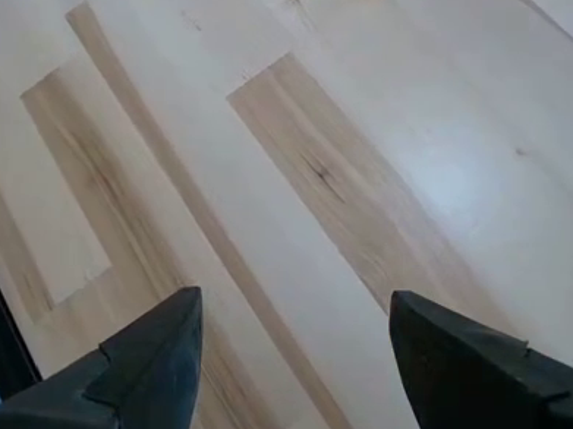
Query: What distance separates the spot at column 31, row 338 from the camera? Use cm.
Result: 20.9
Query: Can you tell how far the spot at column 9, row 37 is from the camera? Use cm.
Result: 25.4
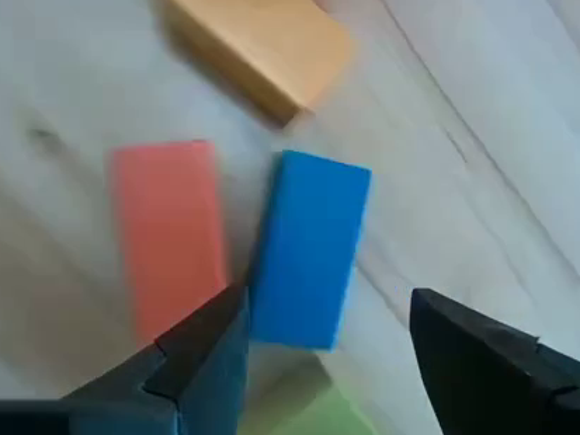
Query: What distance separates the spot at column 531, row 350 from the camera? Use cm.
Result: 7.0
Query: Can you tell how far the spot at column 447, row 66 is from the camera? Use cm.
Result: 18.6
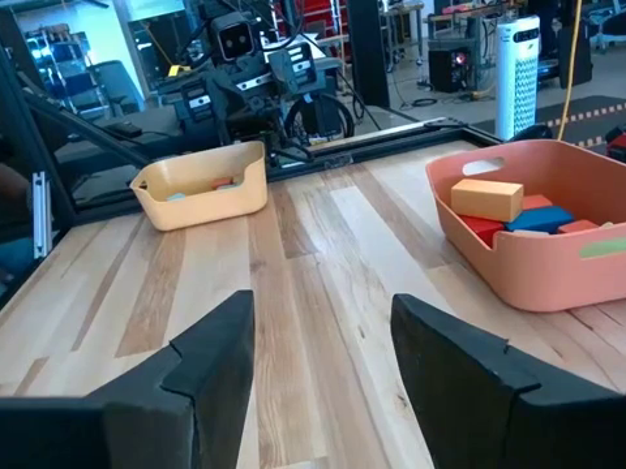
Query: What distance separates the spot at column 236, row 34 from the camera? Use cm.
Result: 55.3
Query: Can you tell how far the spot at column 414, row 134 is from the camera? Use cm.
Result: 81.2
